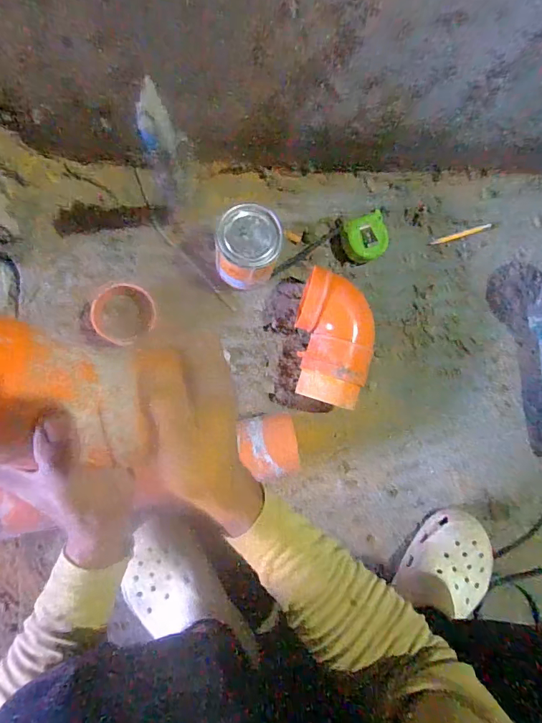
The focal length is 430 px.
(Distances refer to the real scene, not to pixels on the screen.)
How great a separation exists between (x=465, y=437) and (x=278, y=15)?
611 mm

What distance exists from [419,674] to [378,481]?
0.320 m

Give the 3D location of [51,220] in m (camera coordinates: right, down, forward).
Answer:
(-0.300, -0.193, 0.590)

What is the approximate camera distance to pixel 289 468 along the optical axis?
610mm

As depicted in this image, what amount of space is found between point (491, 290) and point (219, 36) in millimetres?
499

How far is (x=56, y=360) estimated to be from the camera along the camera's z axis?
0.256m

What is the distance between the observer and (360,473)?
62.3cm

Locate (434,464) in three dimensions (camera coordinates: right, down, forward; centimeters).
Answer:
(23.6, 14.9, 62.4)

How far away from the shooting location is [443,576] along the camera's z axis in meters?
0.580

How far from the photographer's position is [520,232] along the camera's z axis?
614 mm

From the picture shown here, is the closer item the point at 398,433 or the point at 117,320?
the point at 117,320

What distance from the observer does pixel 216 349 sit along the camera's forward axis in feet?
2.005

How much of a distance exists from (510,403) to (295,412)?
31.4 cm

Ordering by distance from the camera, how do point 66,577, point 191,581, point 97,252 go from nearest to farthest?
1. point 66,577
2. point 191,581
3. point 97,252

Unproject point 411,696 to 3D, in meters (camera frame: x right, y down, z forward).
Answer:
(0.098, 0.234, 0.302)

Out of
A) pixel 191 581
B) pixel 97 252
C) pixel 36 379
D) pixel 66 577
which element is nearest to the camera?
pixel 36 379

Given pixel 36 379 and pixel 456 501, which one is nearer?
pixel 36 379

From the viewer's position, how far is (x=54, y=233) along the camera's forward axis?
0.592 m

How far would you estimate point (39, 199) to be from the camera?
0.577 metres

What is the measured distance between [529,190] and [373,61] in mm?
284

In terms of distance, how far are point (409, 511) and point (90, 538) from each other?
18.03 inches

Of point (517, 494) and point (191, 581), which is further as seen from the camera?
point (517, 494)

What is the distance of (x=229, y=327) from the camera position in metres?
0.608
